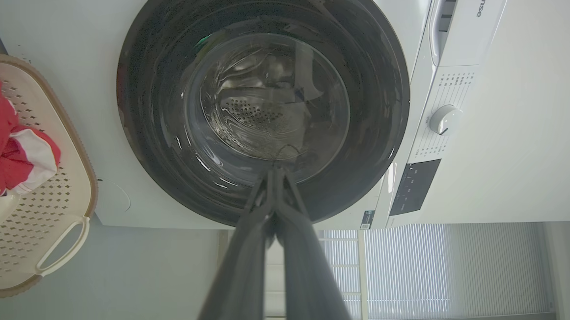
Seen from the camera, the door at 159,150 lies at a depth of 44.7 cm.
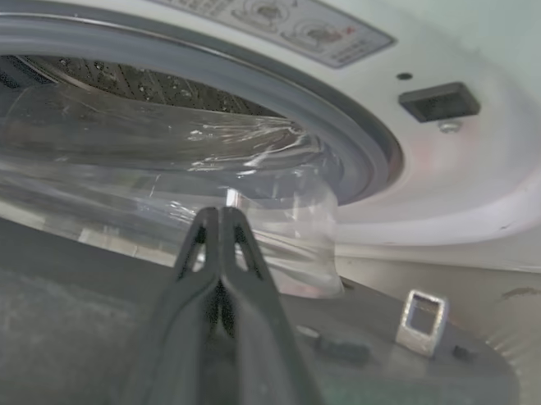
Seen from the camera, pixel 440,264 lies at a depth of 61.1 cm.
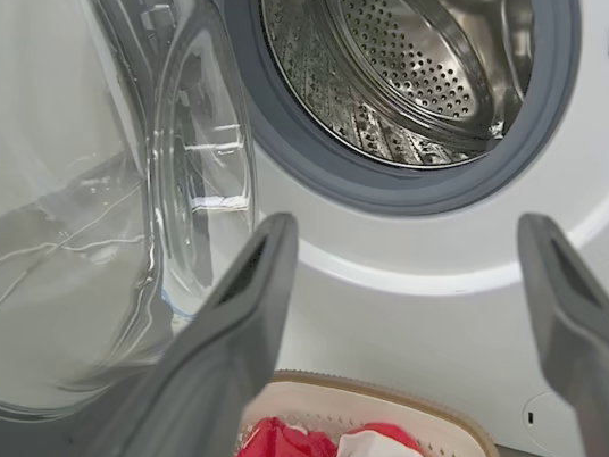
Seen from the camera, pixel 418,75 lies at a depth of 84.7 cm.
